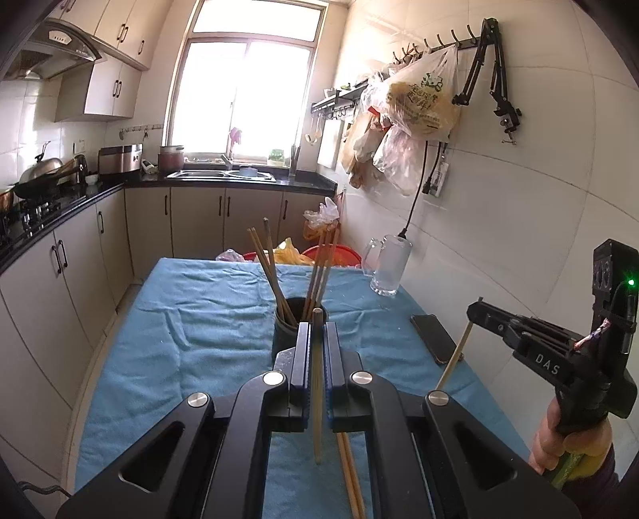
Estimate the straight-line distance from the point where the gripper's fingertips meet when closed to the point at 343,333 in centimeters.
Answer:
37.5

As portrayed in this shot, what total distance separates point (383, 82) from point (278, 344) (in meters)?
0.76

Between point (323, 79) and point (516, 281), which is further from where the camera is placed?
point (323, 79)

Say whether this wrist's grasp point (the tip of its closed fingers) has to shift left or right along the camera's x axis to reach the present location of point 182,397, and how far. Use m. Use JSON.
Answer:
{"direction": "left", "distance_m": 0.194}

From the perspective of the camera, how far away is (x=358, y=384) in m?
0.07

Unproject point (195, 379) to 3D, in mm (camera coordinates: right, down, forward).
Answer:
(-187, 173, 314)

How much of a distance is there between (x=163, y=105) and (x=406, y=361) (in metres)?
2.27

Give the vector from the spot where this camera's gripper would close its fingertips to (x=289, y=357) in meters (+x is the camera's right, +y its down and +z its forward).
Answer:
(-0.011, 0.003, -0.035)

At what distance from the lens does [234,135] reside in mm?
1546

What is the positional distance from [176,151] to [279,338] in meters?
1.76

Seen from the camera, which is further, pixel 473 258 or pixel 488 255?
pixel 473 258

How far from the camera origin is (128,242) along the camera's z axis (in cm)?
134.6

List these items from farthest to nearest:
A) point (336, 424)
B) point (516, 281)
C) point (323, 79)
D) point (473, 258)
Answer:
1. point (323, 79)
2. point (473, 258)
3. point (516, 281)
4. point (336, 424)

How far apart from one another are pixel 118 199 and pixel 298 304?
1.49 metres

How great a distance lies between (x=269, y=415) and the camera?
0.07 m

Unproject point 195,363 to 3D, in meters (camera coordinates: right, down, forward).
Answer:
(-0.197, 0.158, 0.339)

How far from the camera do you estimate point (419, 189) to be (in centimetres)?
77.8

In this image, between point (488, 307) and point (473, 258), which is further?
point (473, 258)

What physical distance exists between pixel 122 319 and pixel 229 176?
1.18 m

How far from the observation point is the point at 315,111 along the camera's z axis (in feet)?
5.45

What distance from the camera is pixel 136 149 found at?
1166 mm

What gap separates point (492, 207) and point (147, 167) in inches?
83.51

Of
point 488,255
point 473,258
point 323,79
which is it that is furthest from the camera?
point 323,79

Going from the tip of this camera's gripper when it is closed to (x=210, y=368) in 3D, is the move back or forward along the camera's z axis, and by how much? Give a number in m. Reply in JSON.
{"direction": "forward", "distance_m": 0.210}

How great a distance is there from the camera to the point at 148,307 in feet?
1.35

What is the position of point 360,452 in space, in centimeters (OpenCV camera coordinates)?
(5.7, 25.3, 26.0)

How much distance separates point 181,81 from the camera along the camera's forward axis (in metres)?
1.39
